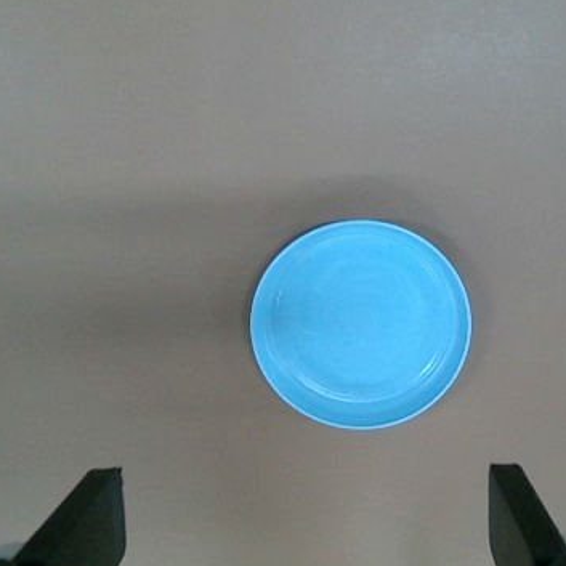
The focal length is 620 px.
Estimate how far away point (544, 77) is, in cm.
52.6
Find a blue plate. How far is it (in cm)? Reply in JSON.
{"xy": [363, 311], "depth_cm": 57.4}
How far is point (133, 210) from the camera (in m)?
0.56
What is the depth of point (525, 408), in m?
0.59
